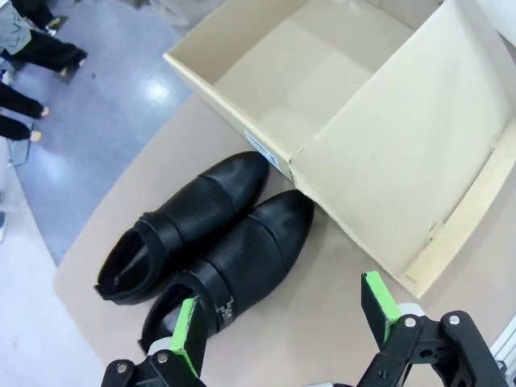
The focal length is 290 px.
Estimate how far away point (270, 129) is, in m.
0.394
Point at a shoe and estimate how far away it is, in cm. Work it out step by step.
Pixel: (253, 258)
Opposite edges: (207, 252), (253, 305)
Span in pixels = √((253 - 207)² + (305 - 252)²) = 70 px
Real span ≈ 8.4 cm
Depth = focal length · real span / span in pixels = 290 · 8.4 / 70 = 34.8 cm
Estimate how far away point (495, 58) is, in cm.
28.1
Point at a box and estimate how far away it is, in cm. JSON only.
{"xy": [379, 102], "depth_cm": 26.5}
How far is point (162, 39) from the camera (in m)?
1.525
